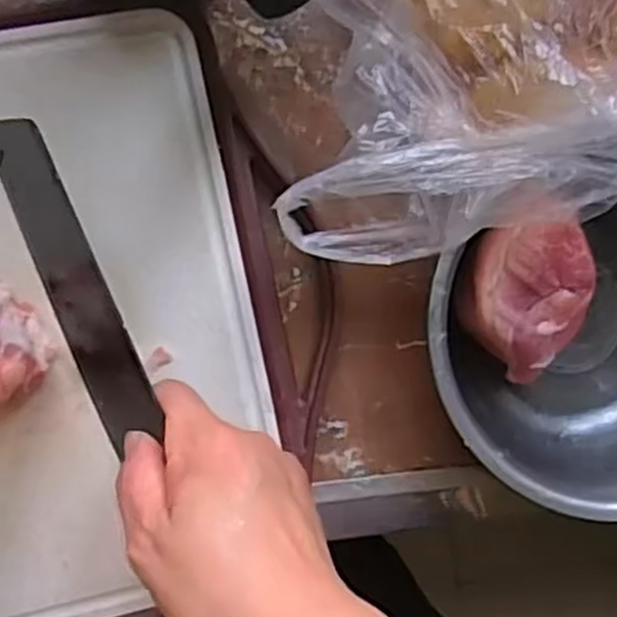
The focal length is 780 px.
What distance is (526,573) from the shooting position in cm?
124.2

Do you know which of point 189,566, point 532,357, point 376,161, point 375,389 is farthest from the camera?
point 375,389

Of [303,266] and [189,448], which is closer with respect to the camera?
[189,448]

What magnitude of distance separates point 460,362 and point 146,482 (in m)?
0.179

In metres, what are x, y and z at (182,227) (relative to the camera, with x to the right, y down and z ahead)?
(-0.062, -0.040, 0.388)

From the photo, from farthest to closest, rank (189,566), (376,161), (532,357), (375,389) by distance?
(375,389), (532,357), (376,161), (189,566)

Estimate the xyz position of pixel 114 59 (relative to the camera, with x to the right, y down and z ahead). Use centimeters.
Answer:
(-9.4, -12.1, 38.0)

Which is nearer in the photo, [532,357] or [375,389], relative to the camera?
[532,357]

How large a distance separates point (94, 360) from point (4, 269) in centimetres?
5.9

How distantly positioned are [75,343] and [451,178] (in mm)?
193

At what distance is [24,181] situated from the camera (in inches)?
14.33

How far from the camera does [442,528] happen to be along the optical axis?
122.0cm

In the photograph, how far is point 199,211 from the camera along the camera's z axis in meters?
0.387

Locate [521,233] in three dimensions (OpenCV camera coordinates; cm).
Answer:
(9.8, -3.5, 35.3)

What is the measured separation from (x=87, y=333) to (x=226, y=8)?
0.178 meters

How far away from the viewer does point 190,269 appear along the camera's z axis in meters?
0.389

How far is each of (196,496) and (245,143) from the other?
0.182 m

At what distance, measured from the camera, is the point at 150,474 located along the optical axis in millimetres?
306

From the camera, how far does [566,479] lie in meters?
0.380

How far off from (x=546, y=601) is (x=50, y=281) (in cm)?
111.0

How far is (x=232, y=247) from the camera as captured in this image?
388 millimetres

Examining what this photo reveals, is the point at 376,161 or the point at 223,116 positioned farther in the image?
the point at 223,116

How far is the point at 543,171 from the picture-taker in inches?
12.13
